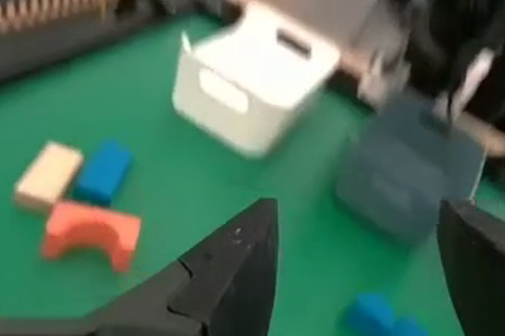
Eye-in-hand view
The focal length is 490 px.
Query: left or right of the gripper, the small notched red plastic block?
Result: Left
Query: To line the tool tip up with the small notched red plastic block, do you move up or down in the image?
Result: Down
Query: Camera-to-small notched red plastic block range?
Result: 35.5cm
